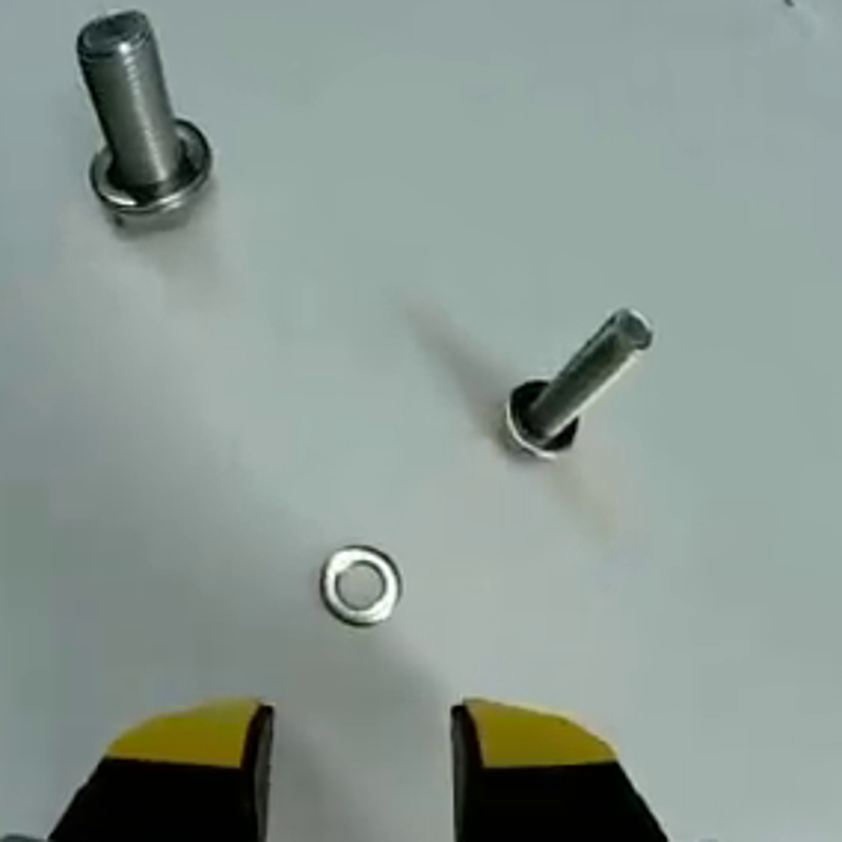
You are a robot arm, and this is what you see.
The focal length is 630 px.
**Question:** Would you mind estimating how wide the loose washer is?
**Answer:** That'd be about 19 mm.

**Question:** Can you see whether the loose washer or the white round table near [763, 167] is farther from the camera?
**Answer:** The white round table sits farther back.

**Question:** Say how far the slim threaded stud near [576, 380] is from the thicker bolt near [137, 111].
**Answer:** Approximately 122 mm.

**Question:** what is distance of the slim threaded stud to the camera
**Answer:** It's 124 mm away.

